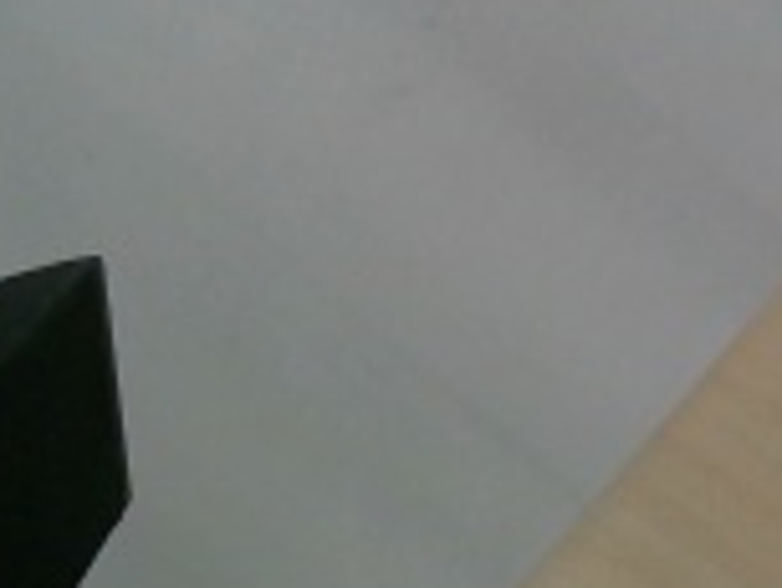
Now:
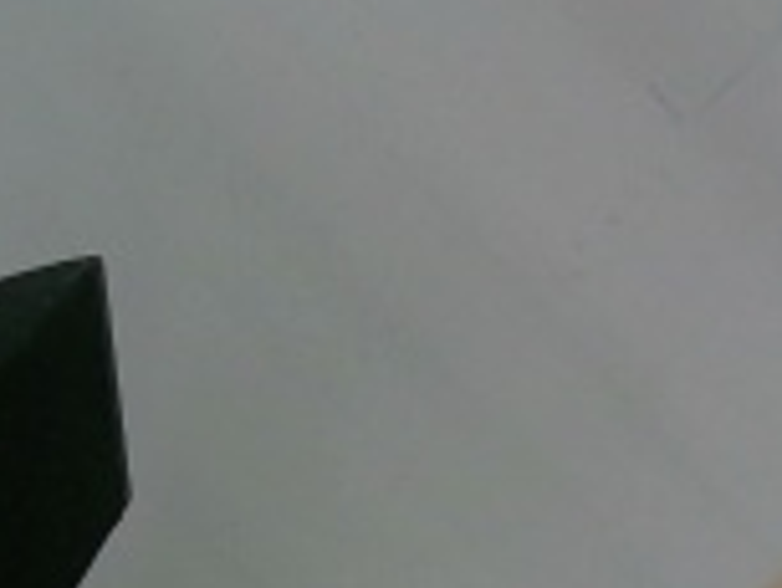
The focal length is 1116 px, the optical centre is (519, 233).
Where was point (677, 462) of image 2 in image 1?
[535, 293]
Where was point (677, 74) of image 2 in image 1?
out of view
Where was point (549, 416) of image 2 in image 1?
[384, 255]
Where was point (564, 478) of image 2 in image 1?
[411, 324]
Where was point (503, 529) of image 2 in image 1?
[349, 391]
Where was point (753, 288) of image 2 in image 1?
[592, 87]
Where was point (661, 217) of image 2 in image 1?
[479, 17]
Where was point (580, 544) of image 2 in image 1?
[438, 400]
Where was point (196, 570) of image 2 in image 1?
hidden
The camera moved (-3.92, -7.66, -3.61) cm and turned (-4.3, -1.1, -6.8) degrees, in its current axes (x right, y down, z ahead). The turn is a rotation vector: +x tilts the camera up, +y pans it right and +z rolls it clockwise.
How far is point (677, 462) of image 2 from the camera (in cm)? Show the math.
Same point in image 1: (535, 293)
Lens distortion: small
Without the rotation = (535, 293) rotated by (4.3, 1.1, 6.8) degrees = (554, 212)
Shift in y = 212 - 462 = -250 px
Pixels from centre = 212 - 233 = -21 px
Depth = (focal length × move down - pixels from centre × move ahead) / shift = (1116 × (-7.66) - (-21) × (-3.61)) / (-250) = (-8548.56 - 75.81) / (-250) = -8624.37 / (-250) = 34.5 cm
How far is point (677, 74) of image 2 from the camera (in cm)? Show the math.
Same point in image 1: out of view, so can't triangulate
Depth by eye ≈ 32.5 cm
